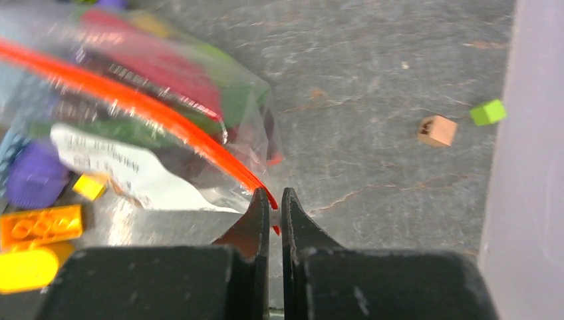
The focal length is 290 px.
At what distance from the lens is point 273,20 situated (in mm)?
347

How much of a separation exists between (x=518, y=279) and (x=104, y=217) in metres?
0.522

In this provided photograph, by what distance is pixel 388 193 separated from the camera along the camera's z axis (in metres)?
0.367

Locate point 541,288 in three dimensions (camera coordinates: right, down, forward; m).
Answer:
(0.317, 0.154, 0.347)

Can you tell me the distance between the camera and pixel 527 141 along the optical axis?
38.5 centimetres

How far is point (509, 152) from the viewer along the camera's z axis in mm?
389

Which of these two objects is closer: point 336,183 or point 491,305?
point 491,305

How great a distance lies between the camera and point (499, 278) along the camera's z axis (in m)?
0.393

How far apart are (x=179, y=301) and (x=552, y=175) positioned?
478mm

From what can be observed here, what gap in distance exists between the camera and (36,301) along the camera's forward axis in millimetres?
309

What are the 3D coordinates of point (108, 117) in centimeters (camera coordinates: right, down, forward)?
(-10.0, -2.5, 16.5)

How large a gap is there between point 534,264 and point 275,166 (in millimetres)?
349

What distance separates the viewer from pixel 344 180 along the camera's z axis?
359mm

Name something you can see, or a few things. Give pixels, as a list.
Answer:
- zipper (152, 110)

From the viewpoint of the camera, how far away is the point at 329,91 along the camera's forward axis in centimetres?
35.7

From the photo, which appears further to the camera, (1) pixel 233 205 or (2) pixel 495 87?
(2) pixel 495 87

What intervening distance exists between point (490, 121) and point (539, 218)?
13.9cm

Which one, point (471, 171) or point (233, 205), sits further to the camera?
point (471, 171)
